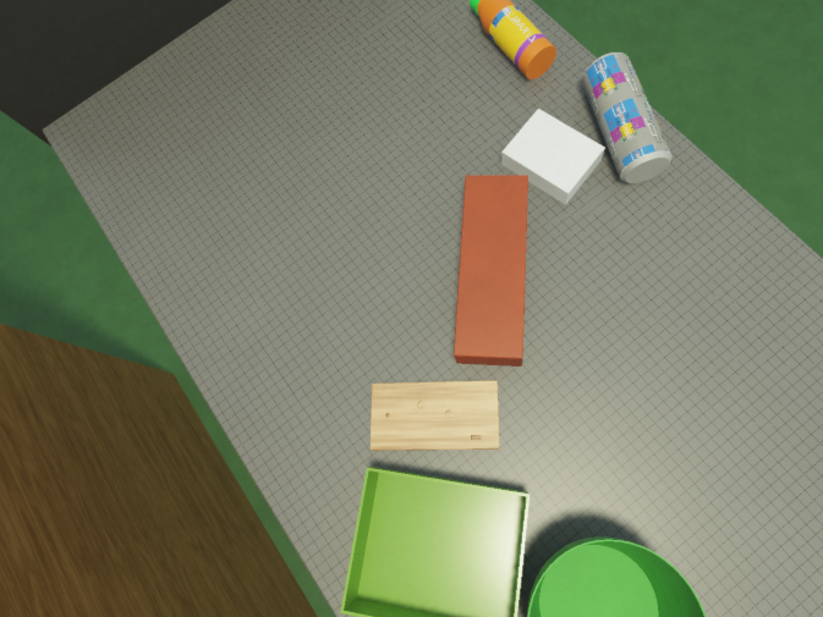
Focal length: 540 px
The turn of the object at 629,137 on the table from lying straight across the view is 77 deg.
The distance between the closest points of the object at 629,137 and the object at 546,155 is 0.004 m.
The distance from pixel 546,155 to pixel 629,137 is 0.084 m.
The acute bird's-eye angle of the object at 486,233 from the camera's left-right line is 85 deg.
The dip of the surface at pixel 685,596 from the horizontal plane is 85 deg.
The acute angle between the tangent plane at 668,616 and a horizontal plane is 75 deg.
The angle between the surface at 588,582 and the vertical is 90 deg.
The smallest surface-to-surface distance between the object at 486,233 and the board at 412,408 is 0.016 m.
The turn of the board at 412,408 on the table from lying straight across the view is 1 deg.
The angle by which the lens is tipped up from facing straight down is 19 deg.
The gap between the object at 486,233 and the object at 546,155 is 0.014 m.
